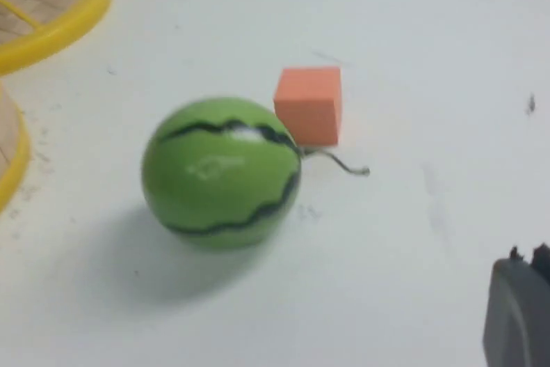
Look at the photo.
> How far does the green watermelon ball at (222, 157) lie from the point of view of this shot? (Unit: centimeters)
Its depth is about 27.0 cm.
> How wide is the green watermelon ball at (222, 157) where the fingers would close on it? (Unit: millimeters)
My estimate is 71 mm.
